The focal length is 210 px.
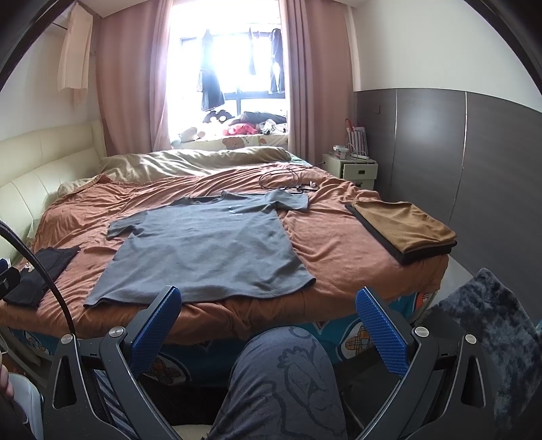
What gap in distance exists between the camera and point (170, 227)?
610mm

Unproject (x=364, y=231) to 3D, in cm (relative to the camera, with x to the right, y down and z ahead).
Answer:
(25.6, 1.3, 55.0)

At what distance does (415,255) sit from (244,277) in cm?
36.9

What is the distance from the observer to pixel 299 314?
0.369m

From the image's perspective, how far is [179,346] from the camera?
35.2cm

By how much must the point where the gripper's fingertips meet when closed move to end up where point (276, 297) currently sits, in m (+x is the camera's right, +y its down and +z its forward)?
(0.008, 0.087, 0.231)

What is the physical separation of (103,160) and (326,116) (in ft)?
7.015

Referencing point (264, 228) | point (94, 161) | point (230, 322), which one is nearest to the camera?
point (230, 322)

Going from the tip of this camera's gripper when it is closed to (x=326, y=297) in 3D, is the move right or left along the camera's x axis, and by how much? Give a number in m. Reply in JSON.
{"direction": "right", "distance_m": 0.100}

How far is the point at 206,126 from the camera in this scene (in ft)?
6.653

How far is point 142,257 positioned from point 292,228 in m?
0.402

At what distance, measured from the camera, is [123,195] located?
99.3 centimetres

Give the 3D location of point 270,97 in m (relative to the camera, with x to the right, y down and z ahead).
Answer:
(-0.012, -1.487, 2.153)

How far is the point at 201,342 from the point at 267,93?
251.0 centimetres

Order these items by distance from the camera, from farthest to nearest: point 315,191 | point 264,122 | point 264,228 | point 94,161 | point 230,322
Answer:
1. point 264,122
2. point 94,161
3. point 315,191
4. point 264,228
5. point 230,322

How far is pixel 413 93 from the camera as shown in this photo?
116.1cm

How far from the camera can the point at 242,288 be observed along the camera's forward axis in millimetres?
368

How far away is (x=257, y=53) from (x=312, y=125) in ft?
3.859

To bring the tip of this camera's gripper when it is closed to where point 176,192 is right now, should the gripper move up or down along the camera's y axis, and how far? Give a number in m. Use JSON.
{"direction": "up", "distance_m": 0.200}

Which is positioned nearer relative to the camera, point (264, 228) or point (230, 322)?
point (230, 322)

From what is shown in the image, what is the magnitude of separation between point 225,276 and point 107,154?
80.39 inches

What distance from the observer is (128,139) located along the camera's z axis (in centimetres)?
153.6

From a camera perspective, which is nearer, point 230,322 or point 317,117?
point 230,322

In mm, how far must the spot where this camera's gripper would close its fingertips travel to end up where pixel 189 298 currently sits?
271

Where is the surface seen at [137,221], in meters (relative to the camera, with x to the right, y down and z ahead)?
(-0.472, -0.016, 0.655)

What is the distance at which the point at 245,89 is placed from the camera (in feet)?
6.753
